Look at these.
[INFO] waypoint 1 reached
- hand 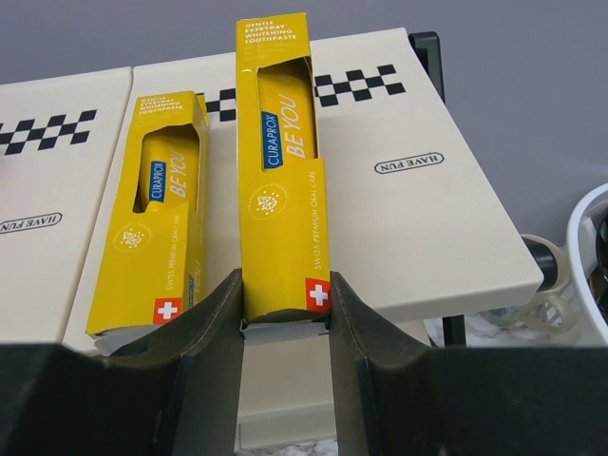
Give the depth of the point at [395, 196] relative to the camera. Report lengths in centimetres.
20.9cm.
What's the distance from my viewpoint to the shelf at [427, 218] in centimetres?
19.8cm.
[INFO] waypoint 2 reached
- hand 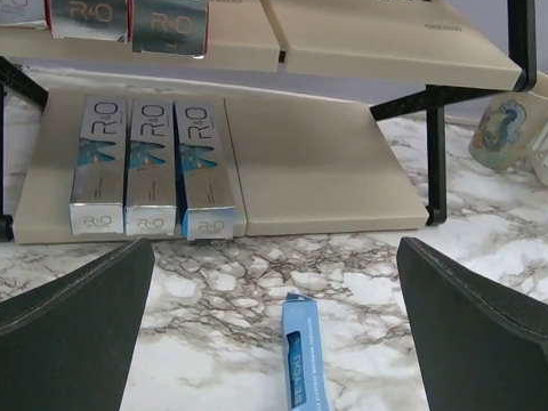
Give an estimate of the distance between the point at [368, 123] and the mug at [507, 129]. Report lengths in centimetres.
20.6cm.
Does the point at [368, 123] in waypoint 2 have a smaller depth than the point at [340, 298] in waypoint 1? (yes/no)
No.
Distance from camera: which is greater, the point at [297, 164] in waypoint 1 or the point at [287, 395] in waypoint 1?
The point at [287, 395] in waypoint 1.
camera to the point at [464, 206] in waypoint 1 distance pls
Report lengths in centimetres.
20.0cm.
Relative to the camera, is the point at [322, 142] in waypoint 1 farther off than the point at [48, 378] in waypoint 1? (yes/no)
Yes.
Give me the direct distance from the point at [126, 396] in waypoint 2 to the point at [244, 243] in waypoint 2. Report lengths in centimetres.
19.6cm.
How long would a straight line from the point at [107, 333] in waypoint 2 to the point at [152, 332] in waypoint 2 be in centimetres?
31.9cm.
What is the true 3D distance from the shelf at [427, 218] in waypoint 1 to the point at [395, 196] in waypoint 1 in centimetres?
2.3cm.
